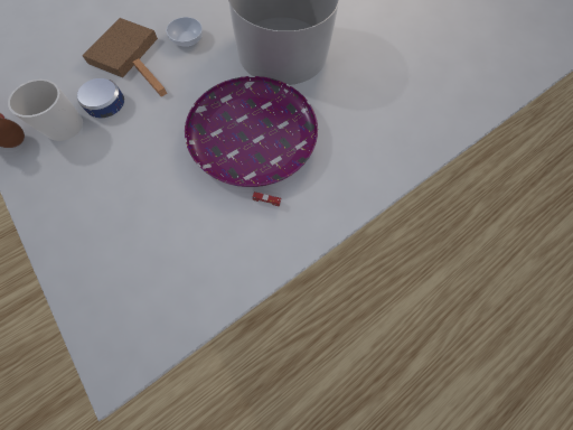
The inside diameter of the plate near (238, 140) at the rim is 27.0 centimeters.
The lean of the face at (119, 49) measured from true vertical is 90°.
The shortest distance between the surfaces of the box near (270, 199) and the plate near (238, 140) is 0.9 centimeters.
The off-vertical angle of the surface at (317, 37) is 1°.
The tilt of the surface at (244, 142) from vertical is 90°.
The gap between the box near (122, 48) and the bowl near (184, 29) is 3.0 centimeters.
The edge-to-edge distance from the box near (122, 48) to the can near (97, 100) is 3.7 centimeters.
